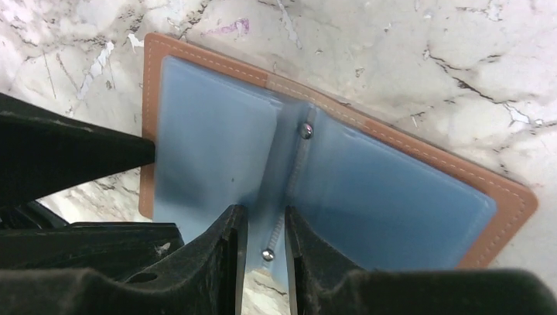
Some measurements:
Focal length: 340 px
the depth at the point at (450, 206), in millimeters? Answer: 114 millimeters
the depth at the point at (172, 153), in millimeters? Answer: 161 millimeters
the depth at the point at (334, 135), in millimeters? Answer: 128 millimeters
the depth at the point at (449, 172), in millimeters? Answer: 113 millimeters
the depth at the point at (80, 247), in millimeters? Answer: 109 millimeters
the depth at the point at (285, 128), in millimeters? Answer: 133 millimeters
